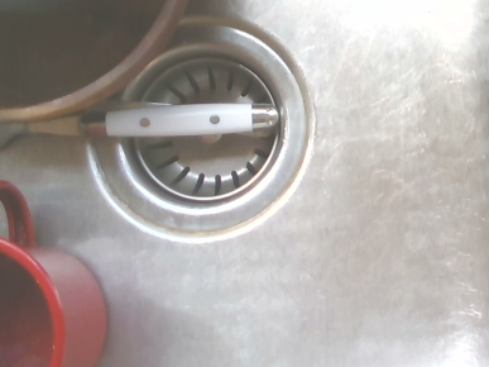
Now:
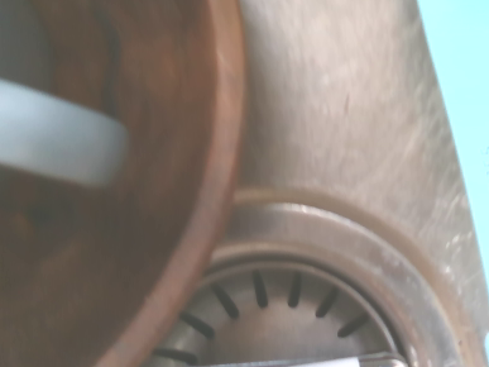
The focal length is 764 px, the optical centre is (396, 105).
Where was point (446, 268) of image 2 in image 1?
[300, 63]
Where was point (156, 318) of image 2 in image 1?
[146, 47]
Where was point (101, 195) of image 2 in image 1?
[126, 5]
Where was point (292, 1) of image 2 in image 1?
out of view
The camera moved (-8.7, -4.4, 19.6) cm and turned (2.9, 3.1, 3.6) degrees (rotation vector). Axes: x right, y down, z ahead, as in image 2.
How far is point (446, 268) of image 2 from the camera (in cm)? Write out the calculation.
Match in image 1: (300, 63)
Lens distortion: small
With the camera's turn undone = (300, 63) rotated by (-2.9, -3.1, -3.6) degrees = (257, 109)
Parallax in x = 257 - 446 = -189 px
Pixels from centre = 257 - 396 = -139 px
Depth = (focal length × move right - pixels from centre × move ahead) / parallax = (764 × (-8.7) - (-139) × 19.6) / (-189) = (-6646.8 - (-2724.4)) / (-189) = -3922.4 / (-189) = 20.8 cm
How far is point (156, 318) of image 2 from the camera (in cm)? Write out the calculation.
Match in image 1: (146, 47)
Lens distortion: small
With the camera's turn undone = (146, 47) rotated by (-2.9, -3.1, -3.6) degrees = (98, 102)
Parallax in y = 102 - 318 = -216 px
Pixels from centre = 102 - 105 = -3 px
Depth = (focal length × move down - pixels from centre × move ahead) / parallax = (764 × (-4.4) - (-3) × 19.6) / (-216) = (-3361.6 - (-58.8)) / (-216) = -3302.8 / (-216) = 15.3 cm
